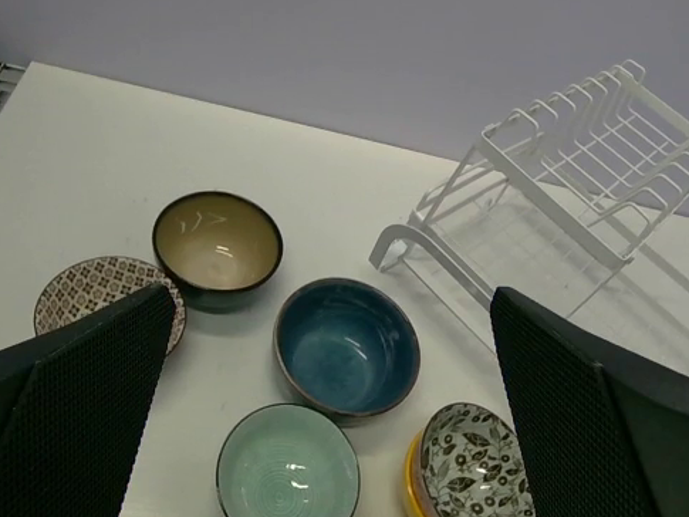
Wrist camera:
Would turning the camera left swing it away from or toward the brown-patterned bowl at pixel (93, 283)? toward
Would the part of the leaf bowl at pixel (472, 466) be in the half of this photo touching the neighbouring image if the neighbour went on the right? yes
